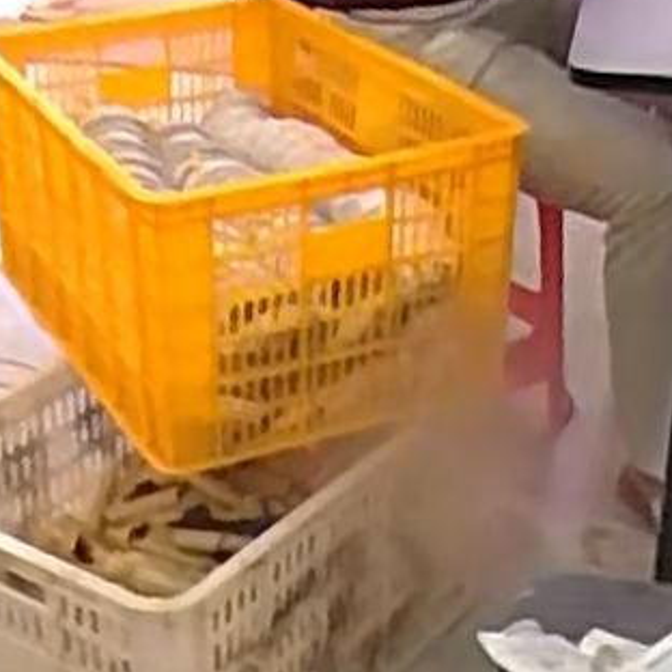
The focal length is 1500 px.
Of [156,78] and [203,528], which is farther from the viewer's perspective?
[156,78]

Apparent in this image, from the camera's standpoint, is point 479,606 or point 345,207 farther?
point 479,606

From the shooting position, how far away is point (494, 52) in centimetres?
188.9

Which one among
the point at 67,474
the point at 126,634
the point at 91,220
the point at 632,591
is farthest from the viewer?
the point at 67,474

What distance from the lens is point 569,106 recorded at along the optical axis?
1811 millimetres

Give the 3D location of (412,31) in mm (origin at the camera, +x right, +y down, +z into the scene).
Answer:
(89, -361, 1824)

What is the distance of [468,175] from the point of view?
1516 mm

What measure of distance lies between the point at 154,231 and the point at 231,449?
0.263 m

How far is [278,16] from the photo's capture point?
1.890 m

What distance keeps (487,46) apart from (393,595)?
2.274ft

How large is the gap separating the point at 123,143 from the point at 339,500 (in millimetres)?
589

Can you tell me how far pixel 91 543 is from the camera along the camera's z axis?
5.463 ft

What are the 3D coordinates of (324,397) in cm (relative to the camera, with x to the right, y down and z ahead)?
(-1.2, 6.2, 150.5)

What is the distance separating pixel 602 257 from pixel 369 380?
1.665 ft

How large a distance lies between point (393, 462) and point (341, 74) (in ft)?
1.721

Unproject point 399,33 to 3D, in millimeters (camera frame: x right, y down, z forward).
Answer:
(76, -367, 1868)

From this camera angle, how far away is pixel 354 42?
5.873 feet

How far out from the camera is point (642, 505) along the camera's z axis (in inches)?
73.77

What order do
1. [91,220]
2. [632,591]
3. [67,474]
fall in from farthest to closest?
[67,474], [91,220], [632,591]

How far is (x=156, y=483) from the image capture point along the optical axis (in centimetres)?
172.7

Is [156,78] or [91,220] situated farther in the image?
[156,78]

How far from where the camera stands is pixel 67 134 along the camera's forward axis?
149.5 centimetres

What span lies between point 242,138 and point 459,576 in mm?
581
